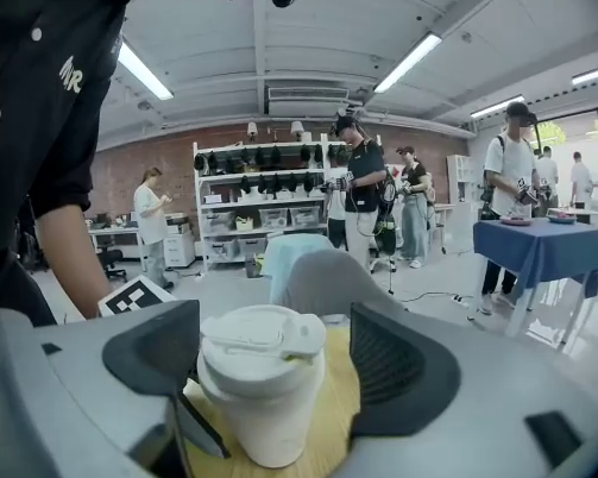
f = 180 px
What distance is the point at (288, 100) from the camera at?
A) 8.75 meters B) 4.73 meters C) 1.38 meters D) 2.56 meters
D)
Could you work out the distance between the point at (308, 195) and the point at (282, 133)?
A) 0.61 meters B) 0.32 meters C) 1.16 meters
C)
Let me know the depth of the point at (112, 196).
A) 2.56 meters B) 1.25 meters
A)
In this image, which is closer: the point at (417, 107) or the point at (282, 133)?
A) the point at (282, 133) B) the point at (417, 107)
A)
